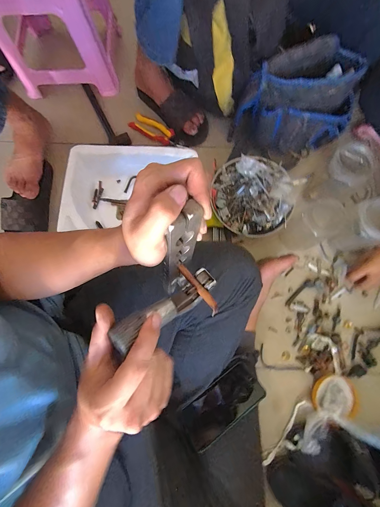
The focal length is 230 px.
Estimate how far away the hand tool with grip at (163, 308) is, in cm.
24.8
